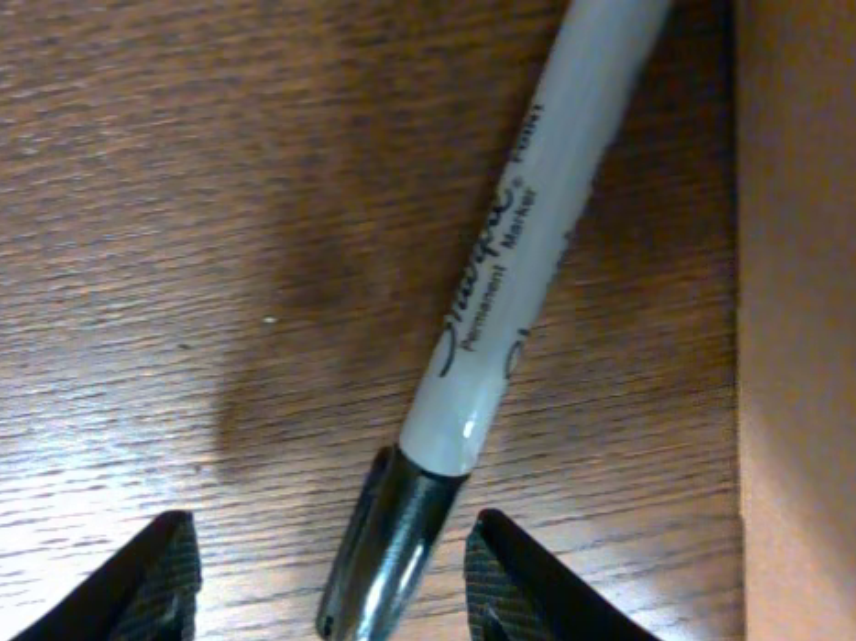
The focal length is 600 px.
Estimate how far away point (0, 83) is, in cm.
8.1
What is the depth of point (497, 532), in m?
0.084
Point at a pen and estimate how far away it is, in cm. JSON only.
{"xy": [607, 33], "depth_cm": 7.4}
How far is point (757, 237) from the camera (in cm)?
8.5
